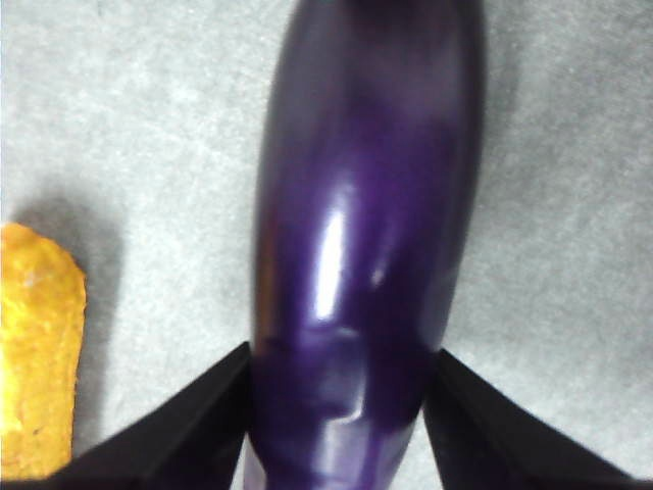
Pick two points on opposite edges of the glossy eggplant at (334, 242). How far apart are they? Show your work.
Physical span ≈ 3.9 cm
Edges: (257, 238), (462, 250)
Span in pixels = sqrt((462 - 257)^2 + (250 - 238)^2) = 205 px
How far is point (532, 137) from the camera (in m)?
0.12
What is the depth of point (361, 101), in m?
0.07
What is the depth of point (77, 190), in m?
0.14
